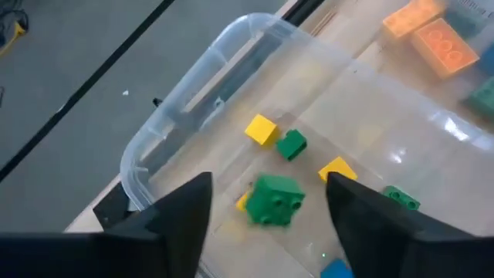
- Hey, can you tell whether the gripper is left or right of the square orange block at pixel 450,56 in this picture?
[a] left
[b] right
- a
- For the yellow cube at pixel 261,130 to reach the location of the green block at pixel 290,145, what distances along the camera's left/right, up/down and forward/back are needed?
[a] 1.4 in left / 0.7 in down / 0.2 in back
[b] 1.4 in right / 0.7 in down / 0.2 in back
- b
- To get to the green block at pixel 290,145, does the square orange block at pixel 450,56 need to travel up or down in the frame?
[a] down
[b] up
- a
